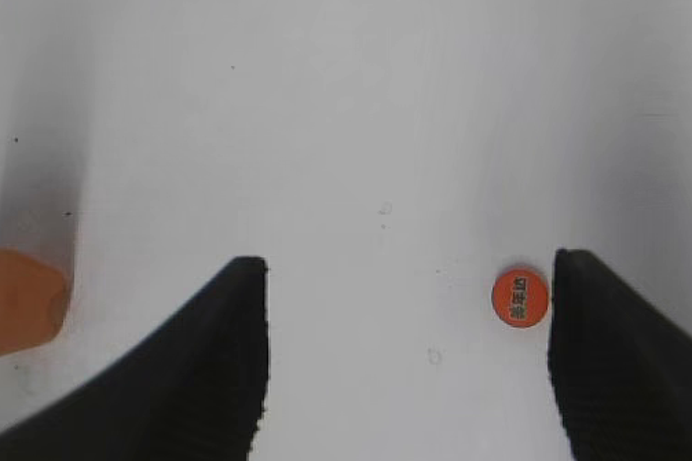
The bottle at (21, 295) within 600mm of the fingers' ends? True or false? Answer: true
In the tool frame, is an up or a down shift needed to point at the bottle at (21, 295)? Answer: down
